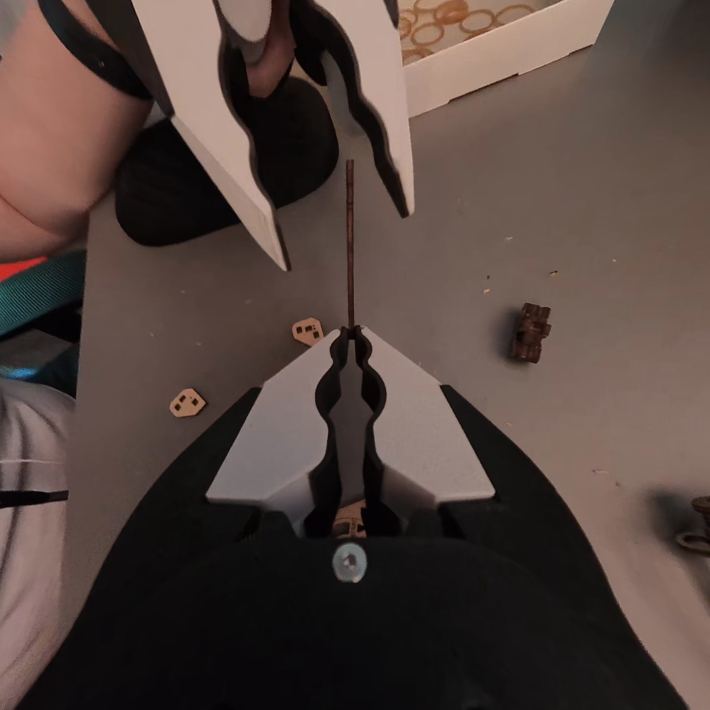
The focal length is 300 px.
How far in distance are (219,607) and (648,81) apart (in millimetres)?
349

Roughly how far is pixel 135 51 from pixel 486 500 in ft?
0.556

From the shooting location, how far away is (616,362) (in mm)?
152

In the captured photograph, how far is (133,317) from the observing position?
21.7 cm

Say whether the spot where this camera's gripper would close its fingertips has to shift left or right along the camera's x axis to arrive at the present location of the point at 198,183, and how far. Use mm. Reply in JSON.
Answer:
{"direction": "left", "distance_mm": 116}

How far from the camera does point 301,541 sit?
5.4 centimetres

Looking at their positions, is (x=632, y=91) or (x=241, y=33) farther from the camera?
(x=632, y=91)

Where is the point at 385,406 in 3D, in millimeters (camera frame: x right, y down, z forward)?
(9, 15, 88)

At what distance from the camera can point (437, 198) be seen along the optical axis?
203mm

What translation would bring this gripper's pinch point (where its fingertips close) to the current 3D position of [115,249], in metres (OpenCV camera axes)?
(-0.194, -0.073, 0.090)

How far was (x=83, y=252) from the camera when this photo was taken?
1.325 ft

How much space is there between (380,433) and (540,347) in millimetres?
117

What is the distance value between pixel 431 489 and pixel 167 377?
7.58 inches

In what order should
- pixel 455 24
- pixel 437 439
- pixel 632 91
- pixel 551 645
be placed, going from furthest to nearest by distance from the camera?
1. pixel 455 24
2. pixel 632 91
3. pixel 437 439
4. pixel 551 645

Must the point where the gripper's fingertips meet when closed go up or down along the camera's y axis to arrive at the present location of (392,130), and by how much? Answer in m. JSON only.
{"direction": "up", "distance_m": 0.079}

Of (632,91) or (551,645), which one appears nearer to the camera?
(551,645)

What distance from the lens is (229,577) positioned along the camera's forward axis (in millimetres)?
48

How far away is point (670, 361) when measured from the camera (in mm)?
147

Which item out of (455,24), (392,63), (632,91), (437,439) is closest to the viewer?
(437,439)

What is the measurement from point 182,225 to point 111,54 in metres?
0.096

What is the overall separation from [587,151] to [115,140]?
1.105ft

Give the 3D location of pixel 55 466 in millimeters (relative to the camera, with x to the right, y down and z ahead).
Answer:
(-266, 99, 265)

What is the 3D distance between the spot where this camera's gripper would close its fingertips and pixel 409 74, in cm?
19.0

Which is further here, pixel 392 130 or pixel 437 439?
pixel 392 130

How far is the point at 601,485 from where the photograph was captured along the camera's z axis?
137mm

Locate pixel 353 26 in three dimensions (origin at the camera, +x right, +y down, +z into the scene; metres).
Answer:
(0.000, -0.121, 0.110)

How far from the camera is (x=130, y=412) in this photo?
19.3 cm
